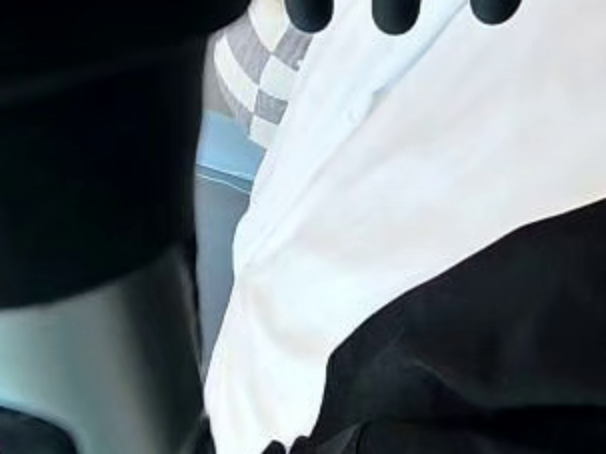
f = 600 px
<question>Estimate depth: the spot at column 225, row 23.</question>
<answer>6.1 centimeters</answer>
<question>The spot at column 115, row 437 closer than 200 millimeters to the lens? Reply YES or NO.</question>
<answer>YES</answer>
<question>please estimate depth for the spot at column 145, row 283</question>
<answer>7.3 centimeters</answer>
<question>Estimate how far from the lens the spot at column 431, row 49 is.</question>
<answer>49.3 centimeters</answer>
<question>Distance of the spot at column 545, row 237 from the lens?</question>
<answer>19.8 centimeters</answer>
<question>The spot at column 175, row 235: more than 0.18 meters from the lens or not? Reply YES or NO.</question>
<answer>NO</answer>
